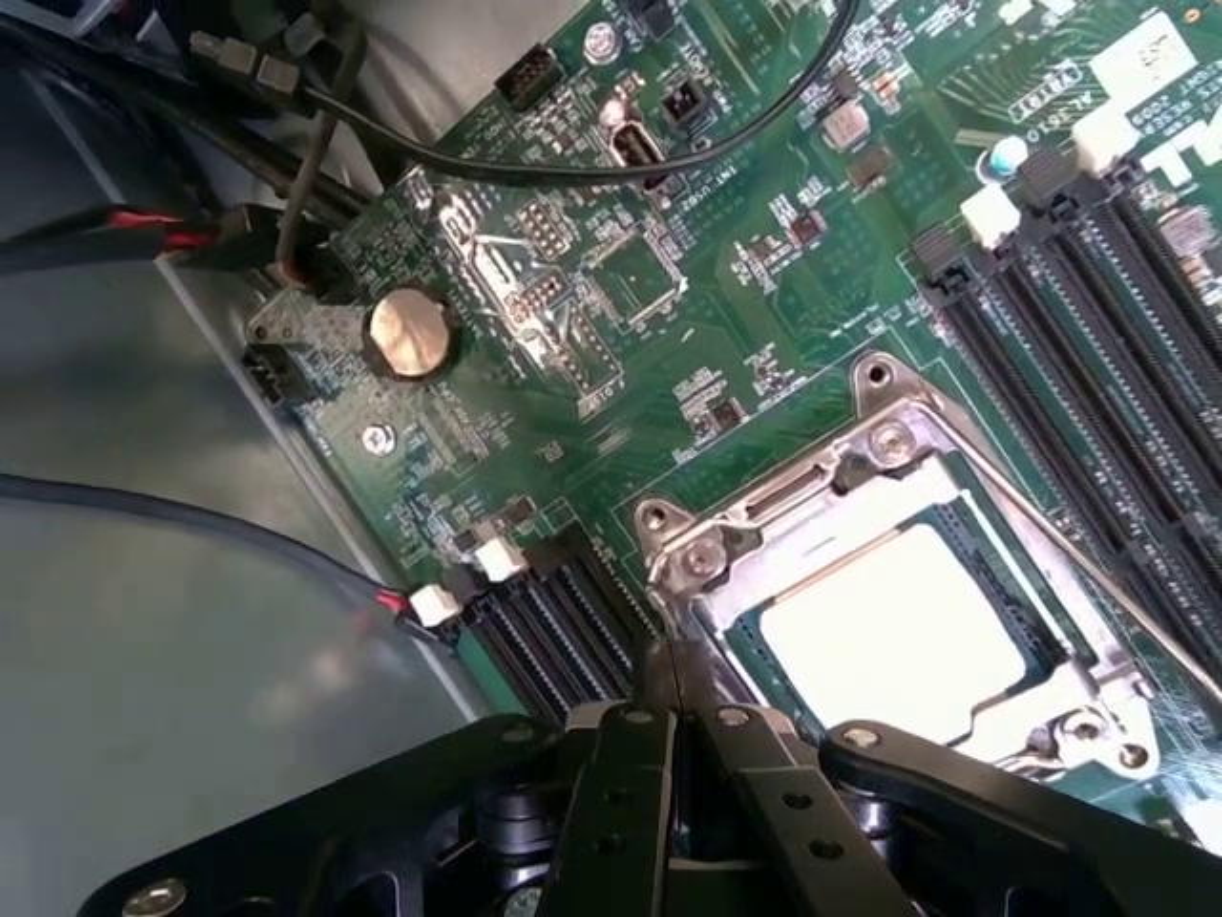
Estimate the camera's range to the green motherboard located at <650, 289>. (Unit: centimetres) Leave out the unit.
16.2

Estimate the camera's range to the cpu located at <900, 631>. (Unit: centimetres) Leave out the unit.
15.4

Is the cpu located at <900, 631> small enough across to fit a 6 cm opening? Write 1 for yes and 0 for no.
1

